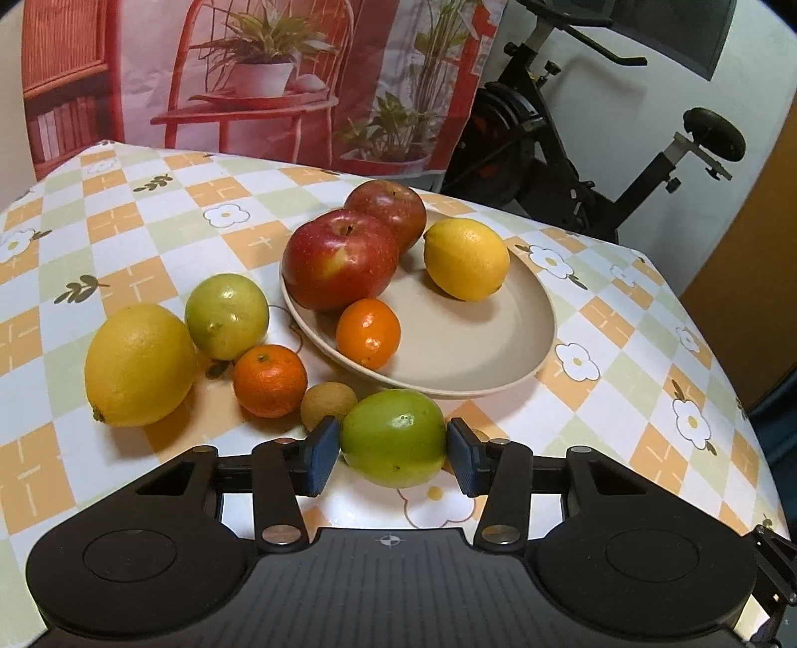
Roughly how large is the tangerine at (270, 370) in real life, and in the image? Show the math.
Real size ≈ 3.6 cm
Endpoints: (270, 344), (270, 417)
Size in pixels = 417 − 344 = 73 px
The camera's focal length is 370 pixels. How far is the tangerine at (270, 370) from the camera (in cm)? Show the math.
Distance = focal length × real size ÷ size in pixels = 370 × 3.6 ÷ 73 = 18.2 cm
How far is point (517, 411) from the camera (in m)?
0.22
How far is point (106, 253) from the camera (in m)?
0.23
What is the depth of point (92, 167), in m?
0.32
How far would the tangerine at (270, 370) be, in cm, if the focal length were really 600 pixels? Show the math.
Distance = focal length × real size ÷ size in pixels = 600 × 3.6 ÷ 73 = 29.6 cm
